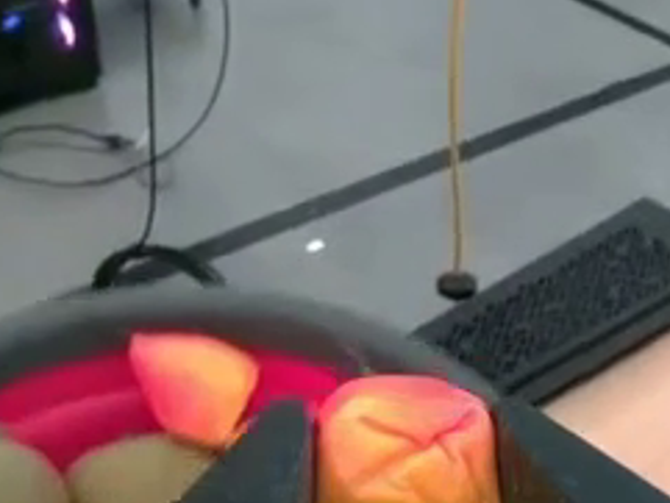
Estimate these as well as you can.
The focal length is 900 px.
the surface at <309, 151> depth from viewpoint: 7.7 feet
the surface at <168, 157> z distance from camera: 7.5 feet
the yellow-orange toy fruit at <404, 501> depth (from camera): 0.3 feet
